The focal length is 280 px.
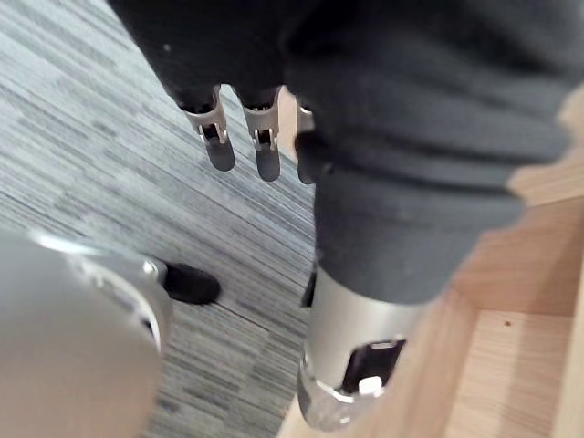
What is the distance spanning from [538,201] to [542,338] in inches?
15.52

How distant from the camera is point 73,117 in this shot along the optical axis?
0.536 metres

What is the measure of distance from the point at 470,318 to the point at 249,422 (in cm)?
58.7

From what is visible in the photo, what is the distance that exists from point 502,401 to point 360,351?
28.80 inches

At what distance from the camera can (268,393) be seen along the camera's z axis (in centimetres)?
58.3

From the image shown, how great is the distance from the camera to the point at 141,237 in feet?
1.783

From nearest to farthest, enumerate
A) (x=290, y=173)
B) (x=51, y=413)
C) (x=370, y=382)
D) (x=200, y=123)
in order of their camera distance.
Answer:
(x=370, y=382) < (x=51, y=413) < (x=200, y=123) < (x=290, y=173)

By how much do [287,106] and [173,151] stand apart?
270 millimetres

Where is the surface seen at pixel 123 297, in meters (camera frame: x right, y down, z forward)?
(-0.113, 0.046, 0.178)

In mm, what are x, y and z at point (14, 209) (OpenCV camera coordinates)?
(-497, -30, 476)

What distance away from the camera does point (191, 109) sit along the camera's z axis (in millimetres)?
131

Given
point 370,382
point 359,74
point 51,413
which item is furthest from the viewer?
point 51,413

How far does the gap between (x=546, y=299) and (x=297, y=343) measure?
20.14 inches

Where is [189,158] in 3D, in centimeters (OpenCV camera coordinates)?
(-24.2, -15.0, 60.5)

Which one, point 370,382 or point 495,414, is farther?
point 495,414

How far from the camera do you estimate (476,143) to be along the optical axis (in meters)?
0.044

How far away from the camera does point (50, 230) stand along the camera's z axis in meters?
0.491

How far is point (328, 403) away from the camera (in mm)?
74

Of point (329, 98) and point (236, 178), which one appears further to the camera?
point (236, 178)

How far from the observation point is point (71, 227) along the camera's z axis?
504 mm

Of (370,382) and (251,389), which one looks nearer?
(370,382)

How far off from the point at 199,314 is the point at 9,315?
47.8 cm

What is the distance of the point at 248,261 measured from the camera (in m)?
0.614
